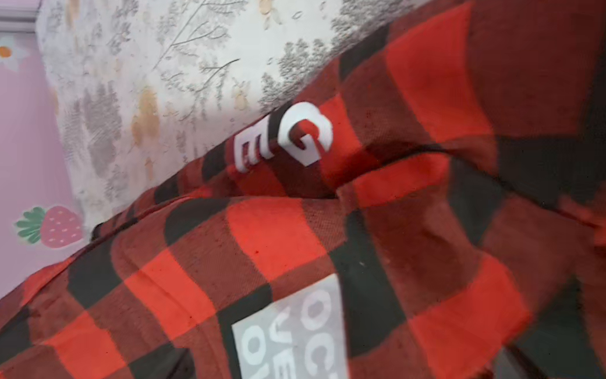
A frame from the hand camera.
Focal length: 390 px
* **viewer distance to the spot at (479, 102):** 0.114 m
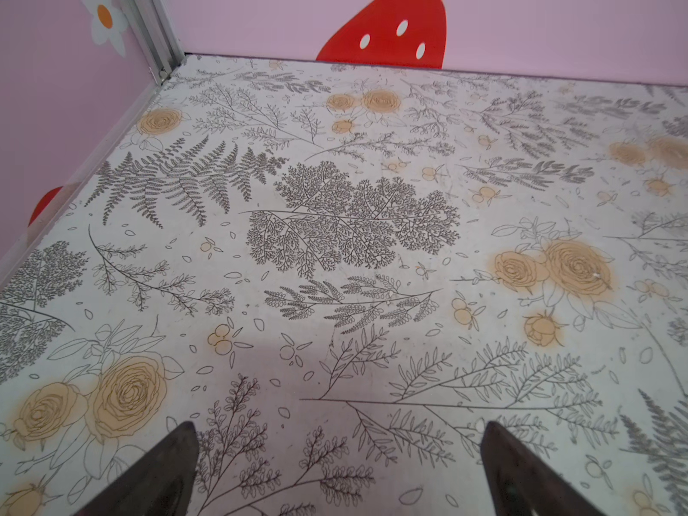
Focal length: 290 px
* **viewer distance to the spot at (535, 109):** 0.285 m
